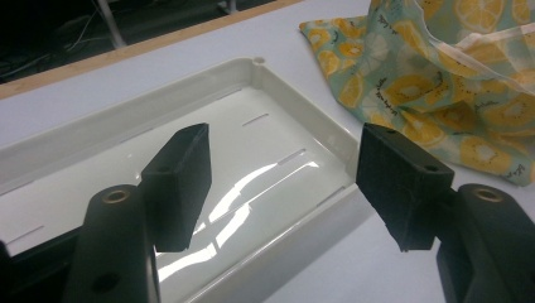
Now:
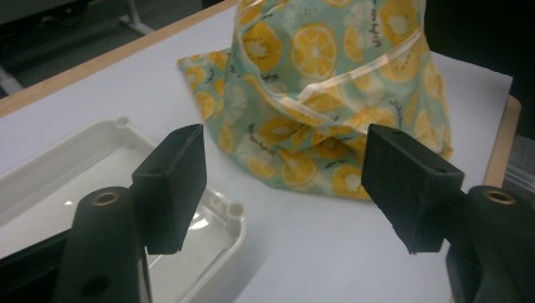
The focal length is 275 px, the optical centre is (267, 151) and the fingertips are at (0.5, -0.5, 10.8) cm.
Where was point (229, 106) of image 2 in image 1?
[367, 55]
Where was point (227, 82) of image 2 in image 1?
[371, 32]
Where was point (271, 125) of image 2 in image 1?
[403, 83]
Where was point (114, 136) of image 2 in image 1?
[246, 75]
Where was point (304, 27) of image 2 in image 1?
out of view
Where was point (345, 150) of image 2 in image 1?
[472, 124]
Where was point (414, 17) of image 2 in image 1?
out of view
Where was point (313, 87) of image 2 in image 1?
[477, 36]
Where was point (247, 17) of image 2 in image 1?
out of view
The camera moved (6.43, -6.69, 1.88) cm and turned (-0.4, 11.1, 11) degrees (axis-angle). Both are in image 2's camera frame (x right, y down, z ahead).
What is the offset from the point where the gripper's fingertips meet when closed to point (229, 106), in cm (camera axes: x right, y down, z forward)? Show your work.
Match in image 1: (367, 55)
Lens distortion: small
With the camera's turn undone = (367, 55) rotated by (0.4, -11.1, -11) degrees = (291, 45)
Parallax in x = 291 − 229 = 62 px
Pixels from centre = 291 − 267 = 24 px
Depth = (focal length × move right − pixels from centre × move ahead) ÷ parallax = (275 × 6.43 − 24 × 1.88) ÷ 62 = (1768.25 − 45.12) ÷ 62 = 1723.13 ÷ 62 = 27.8 cm
Right of the camera = (x − centre x) × depth ÷ focal length = (229 − 267) × 27.8 ÷ 275 = -3.8 cm
Down from the camera = (y − centre y) × depth ÷ focal length = (106 − 151) × 27.8 ÷ 275 = -4.5 cm
From the fingertips = (right, down, depth) − fingertips = (-3.8, -4.5, 27.8) − (0.5, -0.5, 10.8) = (-4.3, -4.0, 17.0) cm
Is that point where the fingertips would close? no
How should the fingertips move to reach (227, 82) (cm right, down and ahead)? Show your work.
Match in image 1: (371, 32)
Lens distortion: small
With the camera's turn undone = (371, 32) rotated by (0.4, -11.1, -11) degrees = (291, 23)
Parallax in x = 291 − 227 = 64 px
Pixels from centre = 291 − 267 = 24 px
Depth = (focal length × move right − pixels from centre × move ahead) ÷ parallax = (275 × 6.43 − 24 × 1.88) ÷ 64 = (1768.25 − 45.12) ÷ 64 = 1723.13 ÷ 64 = 26.9 cm
Right of the camera = (x − centre x) × depth ÷ focal length = (227 − 267) × 26.9 ÷ 275 = -3.9 cm
Down from the camera = (y − centre y) × depth ÷ focal length = (82 − 151) × 26.9 ÷ 275 = -6.7 cm
From the fingertips = (right, down, depth) − fingertips = (-3.9, -6.7, 26.9) − (0.5, -0.5, 10.8) = (-4.4, -6.2, 16.1) cm
Is that point where the fingertips would close? no
